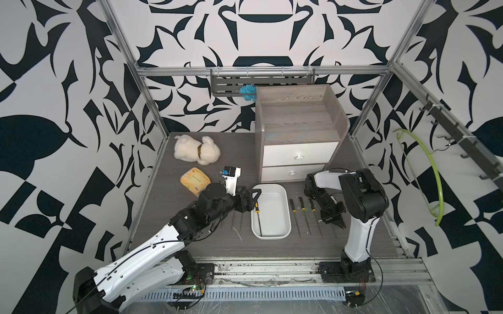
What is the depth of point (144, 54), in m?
0.891
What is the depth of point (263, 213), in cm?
91.5
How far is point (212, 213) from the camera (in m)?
0.539
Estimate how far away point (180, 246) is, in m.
0.501
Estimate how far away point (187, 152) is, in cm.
101.0
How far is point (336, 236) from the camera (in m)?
0.847
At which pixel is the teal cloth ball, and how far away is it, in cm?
(249, 91), 92.1 cm
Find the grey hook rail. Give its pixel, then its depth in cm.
(462, 135), 60.3 cm
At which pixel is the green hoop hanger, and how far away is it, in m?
(400, 131), 0.855 m
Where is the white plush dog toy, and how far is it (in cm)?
(187, 149), 99.9 cm
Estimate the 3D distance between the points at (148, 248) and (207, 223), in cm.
14.7
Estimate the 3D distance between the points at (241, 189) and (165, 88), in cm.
69.0
